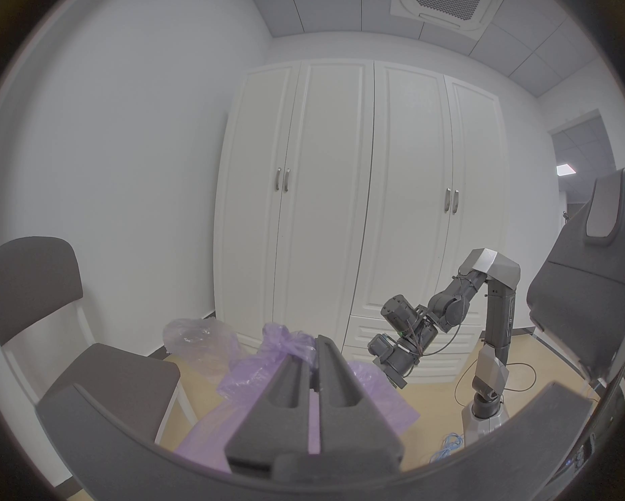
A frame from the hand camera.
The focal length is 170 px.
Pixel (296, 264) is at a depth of 32.6 inches.
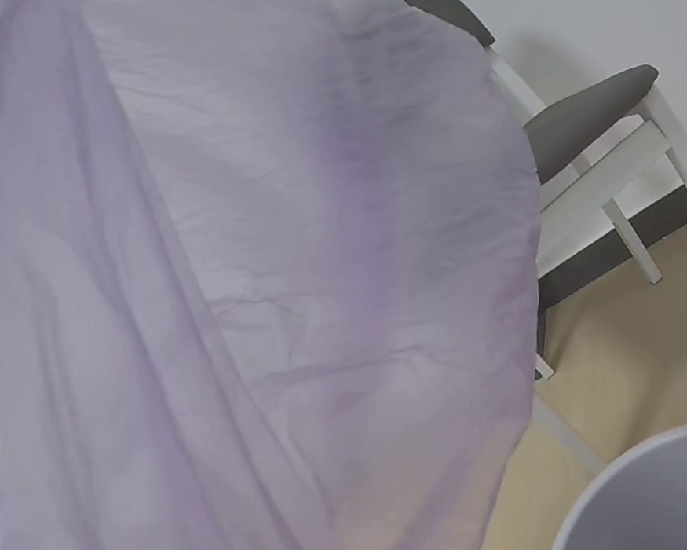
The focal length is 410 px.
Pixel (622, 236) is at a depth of 28.5 inches.
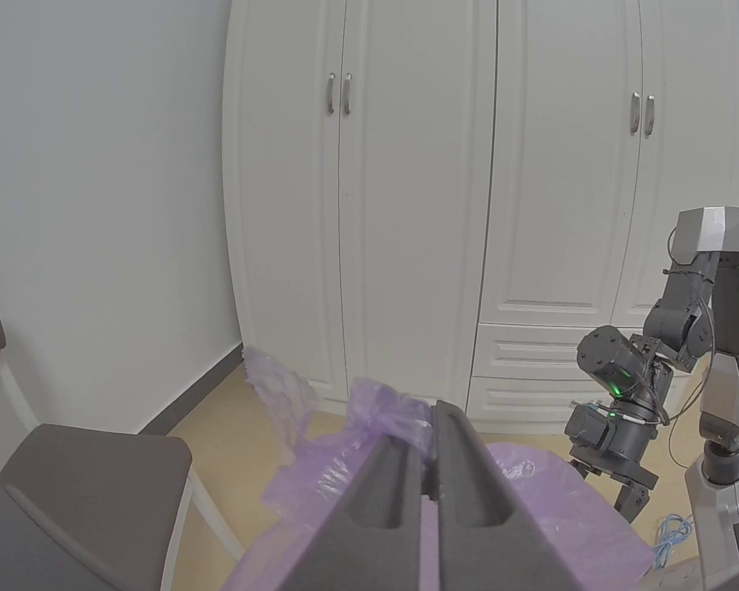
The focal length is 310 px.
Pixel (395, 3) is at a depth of 22.0 inches.
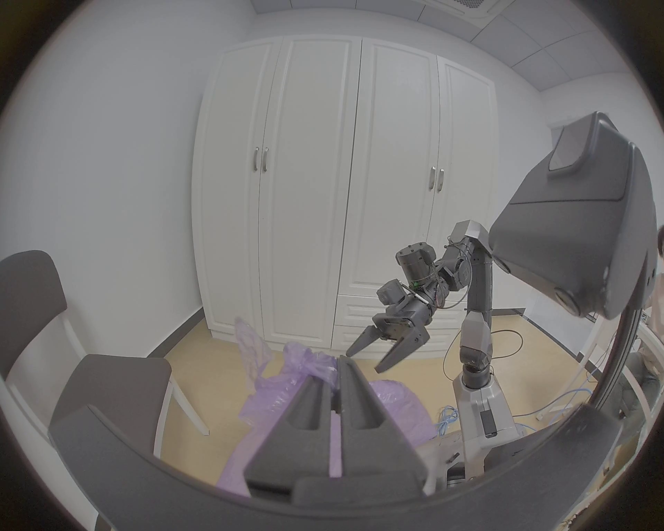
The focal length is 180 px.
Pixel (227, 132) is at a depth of 25.4 inches.
